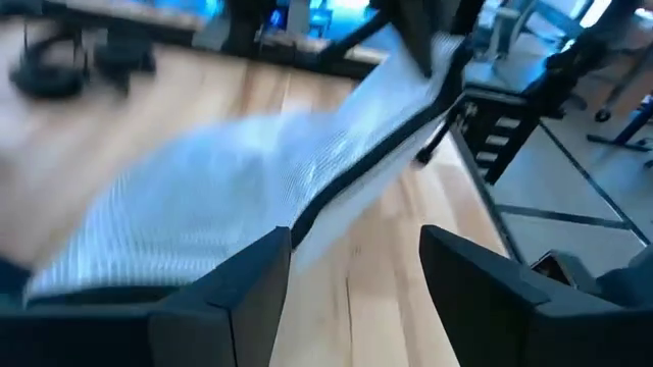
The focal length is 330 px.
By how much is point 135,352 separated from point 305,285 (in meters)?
0.266

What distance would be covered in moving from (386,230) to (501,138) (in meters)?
0.459

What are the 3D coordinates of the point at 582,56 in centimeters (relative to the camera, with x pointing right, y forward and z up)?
(44.6, 57.6, 22.9)

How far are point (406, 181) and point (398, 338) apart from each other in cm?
20.9

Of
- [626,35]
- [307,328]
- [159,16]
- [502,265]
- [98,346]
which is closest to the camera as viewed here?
[98,346]

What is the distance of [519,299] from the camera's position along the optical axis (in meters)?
0.061

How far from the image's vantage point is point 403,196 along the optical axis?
1.328 ft

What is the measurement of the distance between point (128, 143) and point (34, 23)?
14.78 inches

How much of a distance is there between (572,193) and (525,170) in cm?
33.5

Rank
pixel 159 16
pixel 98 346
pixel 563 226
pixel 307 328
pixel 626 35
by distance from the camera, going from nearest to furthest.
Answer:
1. pixel 98 346
2. pixel 307 328
3. pixel 626 35
4. pixel 159 16
5. pixel 563 226

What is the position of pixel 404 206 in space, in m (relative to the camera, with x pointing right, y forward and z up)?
(0.090, 0.393, -0.024)

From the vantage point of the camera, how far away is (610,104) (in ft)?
11.237

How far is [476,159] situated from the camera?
718 millimetres

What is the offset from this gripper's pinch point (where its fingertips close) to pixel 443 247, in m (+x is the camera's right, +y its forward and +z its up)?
(0.021, -0.021, 0.003)

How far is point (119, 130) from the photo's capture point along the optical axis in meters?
0.395

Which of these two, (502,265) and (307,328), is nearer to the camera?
(502,265)

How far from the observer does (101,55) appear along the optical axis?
0.465 meters

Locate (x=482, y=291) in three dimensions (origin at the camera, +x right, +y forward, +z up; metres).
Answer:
(0.034, 0.072, -0.023)

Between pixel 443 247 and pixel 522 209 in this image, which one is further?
pixel 522 209

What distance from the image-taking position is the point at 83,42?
523 millimetres

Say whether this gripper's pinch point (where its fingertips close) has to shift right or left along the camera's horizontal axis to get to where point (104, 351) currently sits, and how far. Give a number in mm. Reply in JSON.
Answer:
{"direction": "left", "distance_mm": 34}

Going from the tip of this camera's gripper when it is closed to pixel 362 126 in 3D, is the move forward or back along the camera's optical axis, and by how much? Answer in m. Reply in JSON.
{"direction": "forward", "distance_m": 0.130}

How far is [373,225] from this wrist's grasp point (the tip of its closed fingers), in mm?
253

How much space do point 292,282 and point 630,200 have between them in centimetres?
305.6

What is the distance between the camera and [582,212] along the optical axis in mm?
2147

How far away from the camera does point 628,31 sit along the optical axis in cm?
53.8

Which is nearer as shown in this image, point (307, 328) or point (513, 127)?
point (307, 328)
